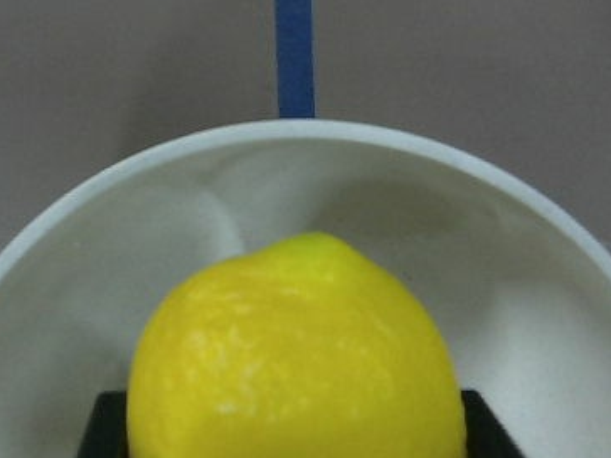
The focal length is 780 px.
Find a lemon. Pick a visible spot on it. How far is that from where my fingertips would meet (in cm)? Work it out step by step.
Where the fingertips would meet: at (286, 430), depth ≈ 16.0 cm
Lemon: at (293, 393), depth ≈ 12.4 cm
Forward = object depth − fingertip depth = 12.4 − 16.0 = -3.6 cm
Right of the fingertips ≈ -0.1 cm
Down from the fingertips ≈ -1.9 cm
Straight-line distance = √(forward² + right² + down²) = √((-3.6)² + (-0.1)² + (-1.9)²) = 4.1 cm
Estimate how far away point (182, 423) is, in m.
0.13
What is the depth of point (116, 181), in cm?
15.0
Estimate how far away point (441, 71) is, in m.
0.21
